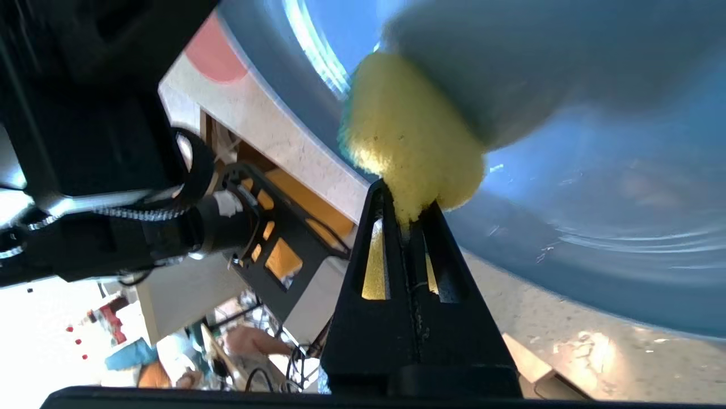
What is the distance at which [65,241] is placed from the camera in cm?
34.7

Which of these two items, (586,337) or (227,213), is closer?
(586,337)

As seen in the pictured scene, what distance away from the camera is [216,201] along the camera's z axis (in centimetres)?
47.2

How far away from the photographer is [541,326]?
0.287 metres

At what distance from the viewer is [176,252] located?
424 millimetres

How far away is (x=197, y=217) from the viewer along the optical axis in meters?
0.450

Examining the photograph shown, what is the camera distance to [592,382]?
0.881 ft

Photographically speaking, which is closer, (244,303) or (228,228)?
(228,228)

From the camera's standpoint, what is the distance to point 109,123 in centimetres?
13.1

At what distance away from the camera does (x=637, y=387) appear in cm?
25.0

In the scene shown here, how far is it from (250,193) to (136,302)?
1212 millimetres

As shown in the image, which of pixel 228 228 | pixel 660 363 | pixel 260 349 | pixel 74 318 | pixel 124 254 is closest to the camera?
pixel 660 363

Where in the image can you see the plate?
(595, 199)

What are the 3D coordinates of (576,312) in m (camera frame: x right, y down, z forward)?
(0.153, 0.076, 0.263)

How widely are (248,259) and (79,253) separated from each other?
214mm

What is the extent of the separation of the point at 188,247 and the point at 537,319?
38.4 centimetres

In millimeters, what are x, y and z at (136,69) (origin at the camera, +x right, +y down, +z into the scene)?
(-80, -48, 127)

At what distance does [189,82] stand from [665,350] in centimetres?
58.0
